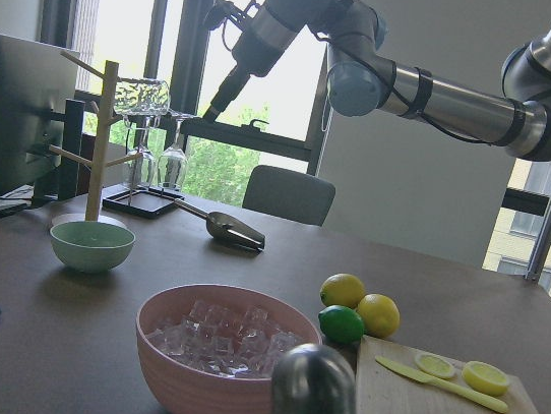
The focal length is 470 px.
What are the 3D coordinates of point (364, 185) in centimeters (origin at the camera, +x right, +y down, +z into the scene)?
(45.7, -11.0, 242.2)

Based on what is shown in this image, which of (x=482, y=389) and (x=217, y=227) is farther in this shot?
(x=217, y=227)

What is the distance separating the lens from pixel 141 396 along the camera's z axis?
0.517 m

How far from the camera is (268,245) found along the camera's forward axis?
111.8 cm

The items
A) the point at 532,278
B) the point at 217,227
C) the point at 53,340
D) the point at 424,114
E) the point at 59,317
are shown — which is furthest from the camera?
the point at 532,278

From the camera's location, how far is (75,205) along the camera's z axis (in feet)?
3.595

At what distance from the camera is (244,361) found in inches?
21.23

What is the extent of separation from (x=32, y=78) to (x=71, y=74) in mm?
235

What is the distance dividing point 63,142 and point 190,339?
779mm

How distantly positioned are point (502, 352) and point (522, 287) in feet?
1.542

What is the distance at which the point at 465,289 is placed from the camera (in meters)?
1.110

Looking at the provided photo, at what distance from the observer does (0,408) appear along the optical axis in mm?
457

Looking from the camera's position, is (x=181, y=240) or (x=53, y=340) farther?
(x=181, y=240)

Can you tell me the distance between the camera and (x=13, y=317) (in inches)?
23.99

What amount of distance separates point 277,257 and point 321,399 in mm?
913

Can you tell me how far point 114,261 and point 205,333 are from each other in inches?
11.20

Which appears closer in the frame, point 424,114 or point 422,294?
point 424,114

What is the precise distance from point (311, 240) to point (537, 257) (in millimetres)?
622

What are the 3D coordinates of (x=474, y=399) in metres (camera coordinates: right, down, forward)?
(0.259, 0.250, 0.616)

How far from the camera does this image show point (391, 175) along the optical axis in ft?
7.839

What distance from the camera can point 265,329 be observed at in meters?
0.579

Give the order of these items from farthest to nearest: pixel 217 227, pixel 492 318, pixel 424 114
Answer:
pixel 217 227, pixel 492 318, pixel 424 114

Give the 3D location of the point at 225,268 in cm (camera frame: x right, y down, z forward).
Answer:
(-9.8, 11.9, 92.5)
